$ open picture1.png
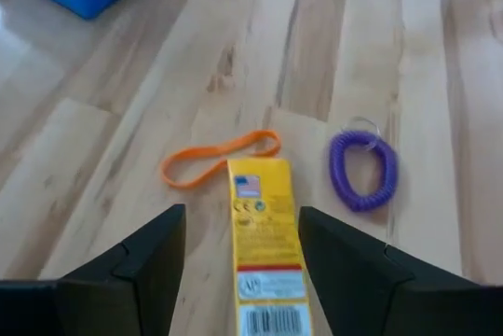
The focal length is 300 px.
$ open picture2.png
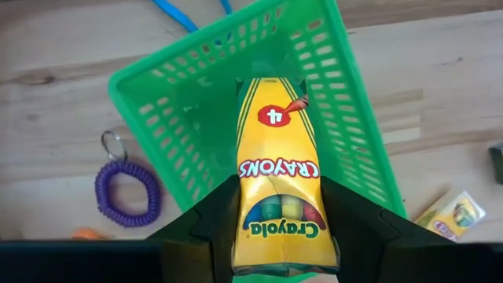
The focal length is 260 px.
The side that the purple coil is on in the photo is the left.
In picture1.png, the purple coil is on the right.
